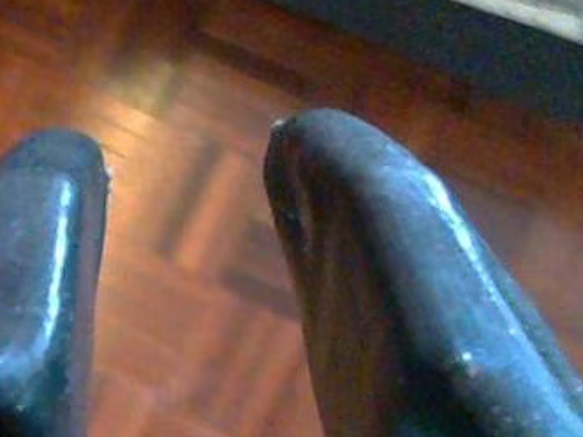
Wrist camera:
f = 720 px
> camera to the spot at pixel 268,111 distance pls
~71.3 cm.
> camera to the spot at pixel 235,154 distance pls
~70.9 cm.
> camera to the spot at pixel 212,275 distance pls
~69.5 cm.
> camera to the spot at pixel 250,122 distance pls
~71.2 cm.
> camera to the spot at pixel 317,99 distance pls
~71.6 cm.
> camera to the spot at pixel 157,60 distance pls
~72.5 cm.
